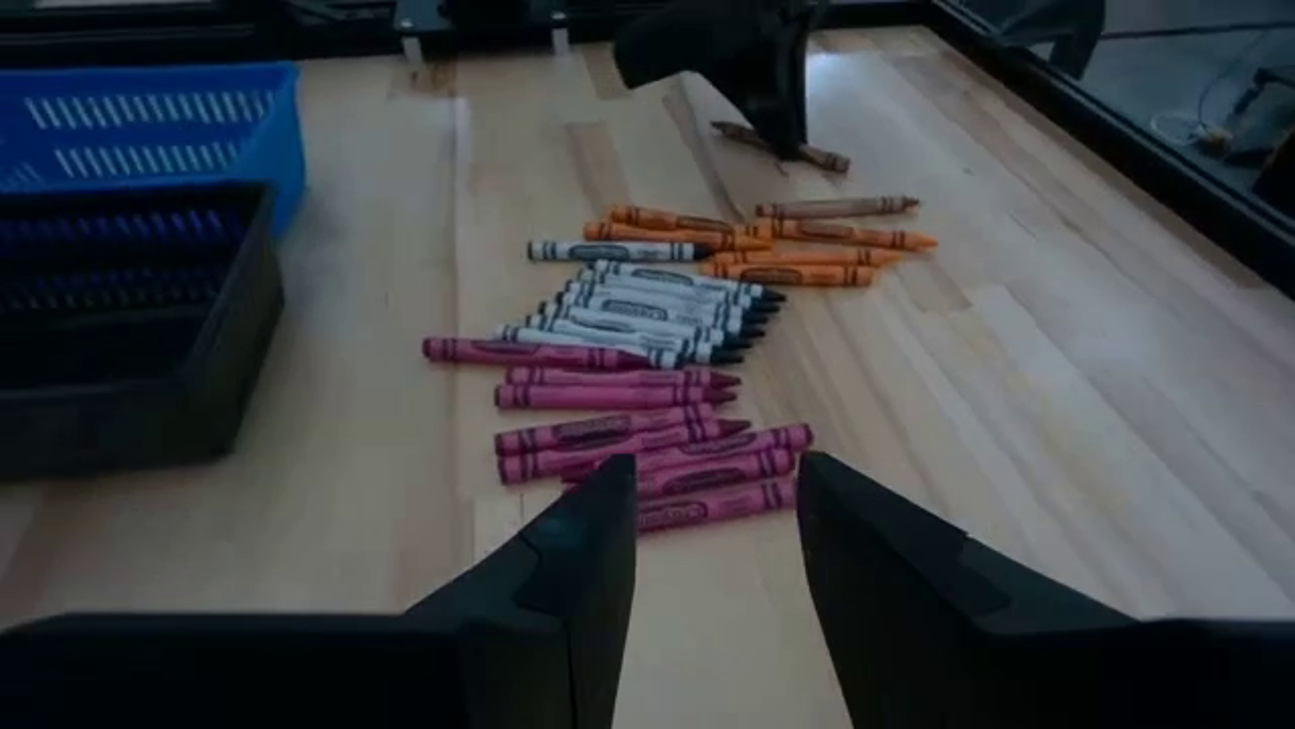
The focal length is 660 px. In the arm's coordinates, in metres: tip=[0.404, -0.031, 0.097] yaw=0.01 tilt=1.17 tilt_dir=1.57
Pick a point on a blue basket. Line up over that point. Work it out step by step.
Blue basket: at (106, 128)
Spot straight below the gripper: (679, 704)
Gap right in the picture ≈ -0.289 m
Gap up in the picture ≈ 0.259 m
Picture right, in the arm's axes = (cos(yaw), sin(yaw)) = (cos(0.01), sin(0.01)) = (1.000, 0.010)
Picture up, in the arm's axes = (-sin(yaw), cos(yaw)) = (-0.010, 1.000)
Move = gap right × picture right + gap up × picture up = -0.289 × (1.000, 0.010) + 0.259 × (-0.010, 1.000) = (-0.292, 0.256) m
New position = tip + move = (0.404, -0.031) + (-0.292, 0.256) = (0.112, 0.225) m
Distance to move = √((-0.292)² + 0.256²) = 0.388 m
Lined up before moving (within 0.02 m)? 0.388 ≥ 0.02, so no
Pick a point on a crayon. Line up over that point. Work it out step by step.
Crayon: at (537, 464)
Spot straight below the gripper: (679, 704)
Gap right in the picture ≈ -0.047 m
Gap up in the picture ≈ 0.075 m
Picture right, in the arm's axes = (cos(yaw), sin(yaw)) = (cos(0.01), sin(0.01)) = (1.000, 0.010)
Picture up, in the arm's axes = (-sin(yaw), cos(yaw)) = (-0.010, 1.000)
Move = gap right × picture right + gap up × picture up = -0.047 × (1.000, 0.010) + 0.075 × (-0.010, 1.000) = (-0.048, 0.075) m
New position = tip + move = (0.404, -0.031) + (-0.048, 0.075) = (0.356, 0.044) m
Distance to move = √((-0.048)² + 0.075²) = 0.089 m
Lined up before moving (within 0.02 m)? 0.089 ≥ 0.02, so no
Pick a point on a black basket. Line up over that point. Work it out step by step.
Black basket: at (142, 286)
Spot straight below the gripper: (679, 704)
Gap right in the picture ≈ -0.222 m
Gap up in the picture ≈ 0.155 m
Picture right, in the arm's axes = (cos(yaw), sin(yaw)) = (cos(0.01), sin(0.01)) = (1.000, 0.010)
Picture up, in the arm's axes = (-sin(yaw), cos(yaw)) = (-0.010, 1.000)
Move = gap right × picture right + gap up × picture up = -0.222 × (1.000, 0.010) + 0.155 × (-0.010, 1.000) = (-0.224, 0.153) m
New position = tip + move = (0.404, -0.031) + (-0.224, 0.153) = (0.180, 0.122) m
Distance to move = √((-0.224)² + 0.153²) = 0.271 m
Lined up before moving (within 0.02 m)? 0.271 ≥ 0.02, so no
